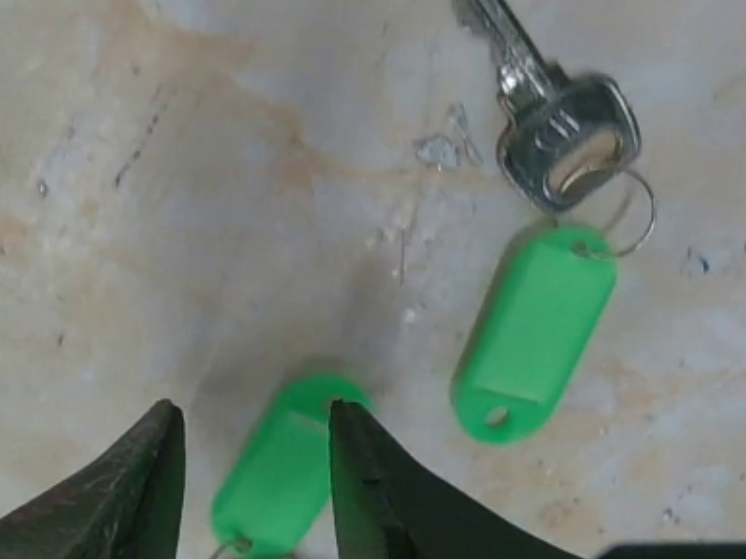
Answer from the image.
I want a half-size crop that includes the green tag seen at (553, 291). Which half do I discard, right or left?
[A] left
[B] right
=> [A]
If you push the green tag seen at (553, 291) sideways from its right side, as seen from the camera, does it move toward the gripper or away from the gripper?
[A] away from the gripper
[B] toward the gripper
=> [B]
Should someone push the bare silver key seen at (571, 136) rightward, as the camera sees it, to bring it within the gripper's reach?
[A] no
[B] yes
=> [A]
